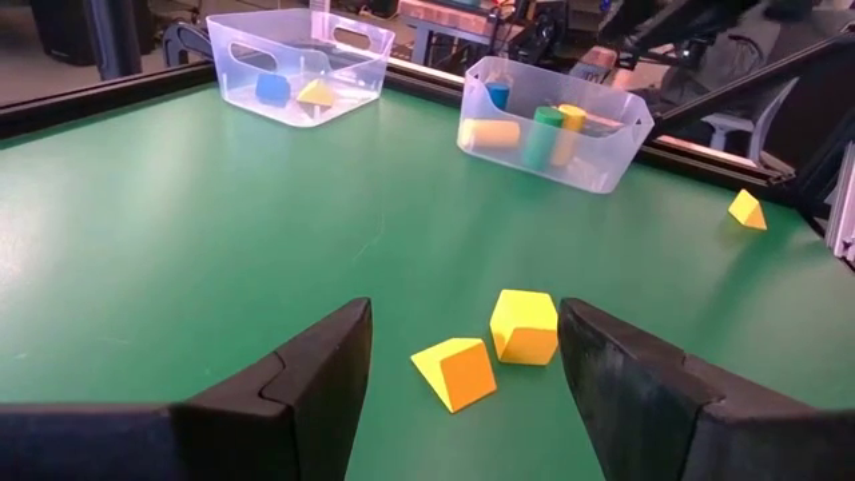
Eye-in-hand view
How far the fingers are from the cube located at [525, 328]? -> 13 cm
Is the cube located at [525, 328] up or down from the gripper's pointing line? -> down
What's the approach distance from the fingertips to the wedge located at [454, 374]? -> 9 cm
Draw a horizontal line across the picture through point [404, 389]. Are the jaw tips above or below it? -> above
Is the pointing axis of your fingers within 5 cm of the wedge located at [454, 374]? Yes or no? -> no
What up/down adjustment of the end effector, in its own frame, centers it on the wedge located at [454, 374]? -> down 8 cm
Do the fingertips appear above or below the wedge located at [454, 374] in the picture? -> above
